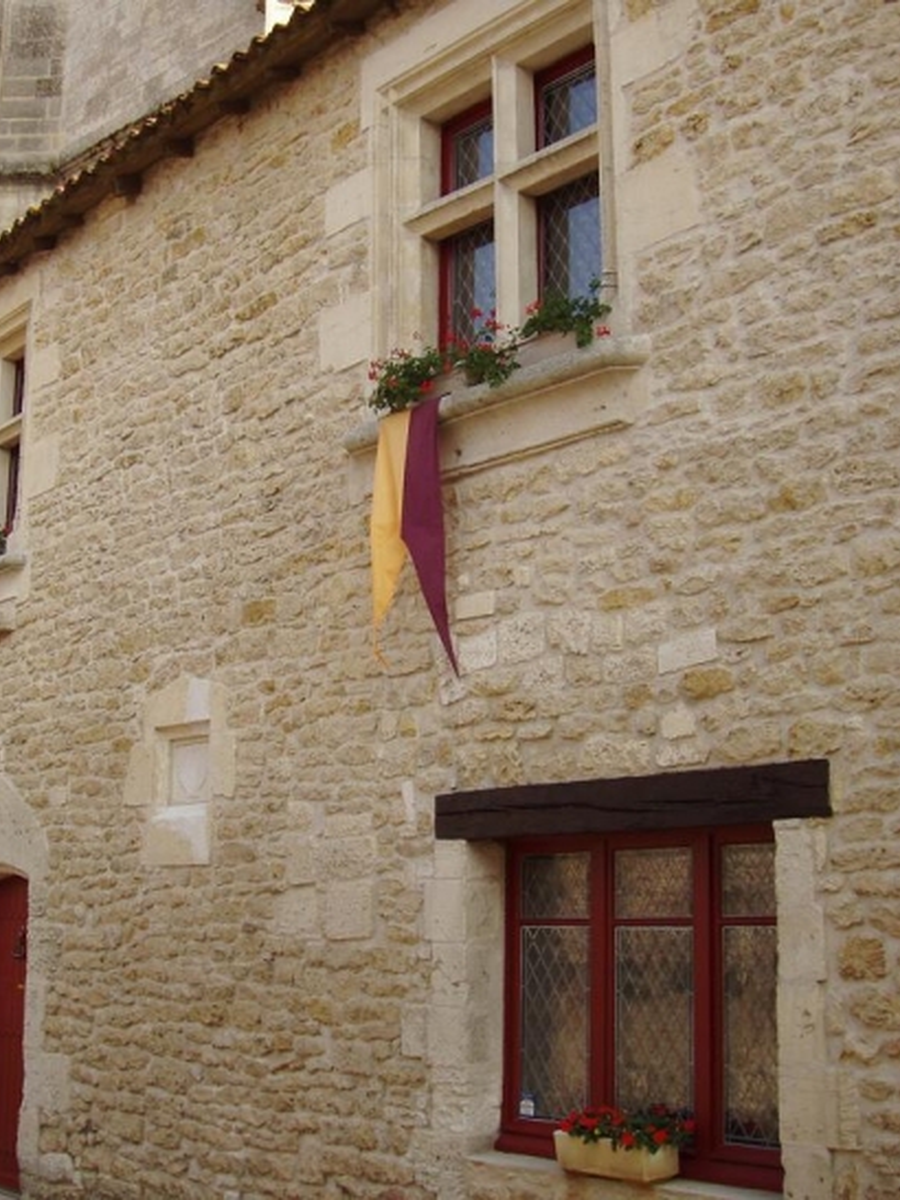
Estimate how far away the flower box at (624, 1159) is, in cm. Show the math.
Edges: (555, 1151), (679, 1168)
Actual size: about 38.5 cm
Size in pixels = sqrt((679 - 555)^2 + (1168 - 1151)^2) = 125 px
Focal length: about 1530 px
Depth = focal length * actual size / size in pixels = 1530 * 38.5 / 125 = 471.2 cm
